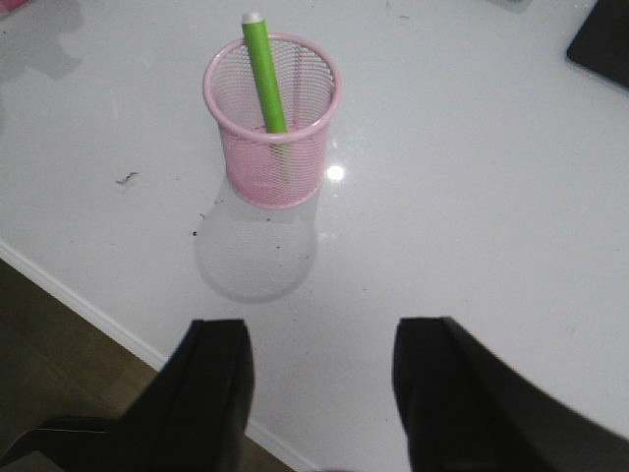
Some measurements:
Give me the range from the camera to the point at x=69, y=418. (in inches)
Looks like 39.6 in.
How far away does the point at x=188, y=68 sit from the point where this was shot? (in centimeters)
The depth is 44.9 cm.
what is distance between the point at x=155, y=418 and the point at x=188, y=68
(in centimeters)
About 41.8 cm.
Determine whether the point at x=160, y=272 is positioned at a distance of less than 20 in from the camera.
Yes.
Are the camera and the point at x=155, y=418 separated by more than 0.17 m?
No.
